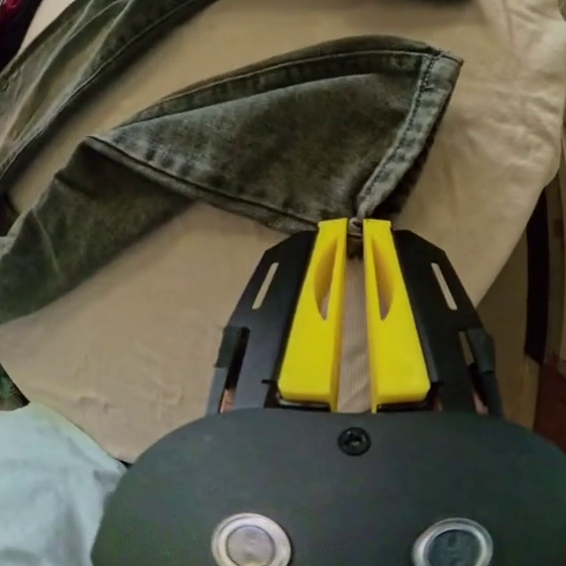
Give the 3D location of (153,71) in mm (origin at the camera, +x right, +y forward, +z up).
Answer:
(-129, 199, 178)

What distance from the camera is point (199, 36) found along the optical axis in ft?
0.60

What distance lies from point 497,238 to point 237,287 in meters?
0.18

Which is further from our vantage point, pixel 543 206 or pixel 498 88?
pixel 543 206

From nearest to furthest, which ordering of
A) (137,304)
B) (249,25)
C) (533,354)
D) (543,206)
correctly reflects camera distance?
(249,25) < (137,304) < (543,206) < (533,354)

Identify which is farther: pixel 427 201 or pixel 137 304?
pixel 137 304

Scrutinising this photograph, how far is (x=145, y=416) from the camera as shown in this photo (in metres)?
0.27

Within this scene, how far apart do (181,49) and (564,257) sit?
0.92m

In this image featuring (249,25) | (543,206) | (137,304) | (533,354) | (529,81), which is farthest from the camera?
(533,354)

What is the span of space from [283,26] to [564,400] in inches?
47.96

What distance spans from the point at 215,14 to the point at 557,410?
1.35 m

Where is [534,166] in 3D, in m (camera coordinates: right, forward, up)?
(0.171, 0.130, 0.074)

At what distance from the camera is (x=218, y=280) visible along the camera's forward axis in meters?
0.21

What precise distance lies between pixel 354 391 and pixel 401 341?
147mm

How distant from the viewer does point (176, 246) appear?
21.5 cm

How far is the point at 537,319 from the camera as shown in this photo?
0.71m

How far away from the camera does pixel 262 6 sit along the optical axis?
0.16 meters

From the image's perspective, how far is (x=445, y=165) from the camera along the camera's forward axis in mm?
150

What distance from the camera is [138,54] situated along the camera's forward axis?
20.0 centimetres

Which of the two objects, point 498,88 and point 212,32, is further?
point 212,32

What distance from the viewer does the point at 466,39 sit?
123 mm

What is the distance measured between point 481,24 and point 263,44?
0.18m

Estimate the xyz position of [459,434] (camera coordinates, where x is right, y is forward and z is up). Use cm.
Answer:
(3.2, 4.5, -3.2)
